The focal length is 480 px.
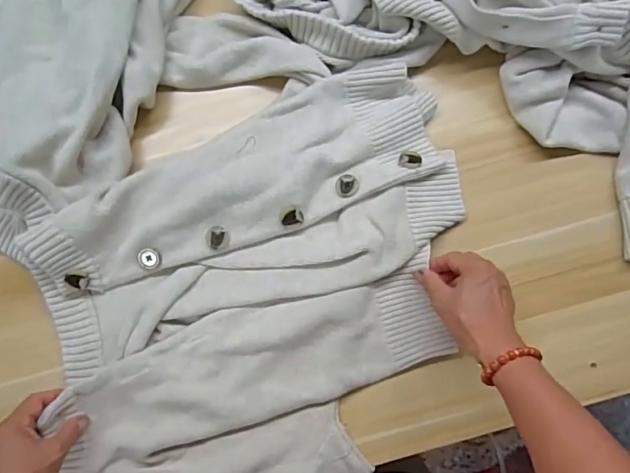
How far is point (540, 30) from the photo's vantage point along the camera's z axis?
1.707ft

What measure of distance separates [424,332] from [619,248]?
251 millimetres

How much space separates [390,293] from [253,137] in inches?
9.19

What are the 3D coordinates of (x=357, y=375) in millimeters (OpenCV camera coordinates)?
(47, 155, 533)

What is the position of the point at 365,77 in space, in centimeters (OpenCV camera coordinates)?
(5.8, -18.6, 55.7)

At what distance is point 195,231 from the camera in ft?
1.738

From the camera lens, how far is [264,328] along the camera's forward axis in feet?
1.727

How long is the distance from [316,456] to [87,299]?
312mm

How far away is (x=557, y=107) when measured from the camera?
56.0 centimetres

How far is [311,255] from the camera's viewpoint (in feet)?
1.754

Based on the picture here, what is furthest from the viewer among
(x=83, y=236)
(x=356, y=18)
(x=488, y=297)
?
(x=356, y=18)

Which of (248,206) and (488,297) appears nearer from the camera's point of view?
(488,297)

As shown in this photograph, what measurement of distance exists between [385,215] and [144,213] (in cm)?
27.4

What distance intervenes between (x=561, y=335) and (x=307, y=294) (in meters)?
0.292

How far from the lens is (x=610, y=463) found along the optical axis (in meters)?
0.359

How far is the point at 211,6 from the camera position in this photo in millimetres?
621

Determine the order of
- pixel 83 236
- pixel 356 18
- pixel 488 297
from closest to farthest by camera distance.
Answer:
1. pixel 488 297
2. pixel 83 236
3. pixel 356 18

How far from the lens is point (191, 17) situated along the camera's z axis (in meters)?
0.585

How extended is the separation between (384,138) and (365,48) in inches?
4.30

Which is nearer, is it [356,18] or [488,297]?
[488,297]

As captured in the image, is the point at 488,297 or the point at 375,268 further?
the point at 375,268

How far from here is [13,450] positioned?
1.418 ft

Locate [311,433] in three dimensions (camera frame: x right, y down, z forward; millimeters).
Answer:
(-4, 215, 524)
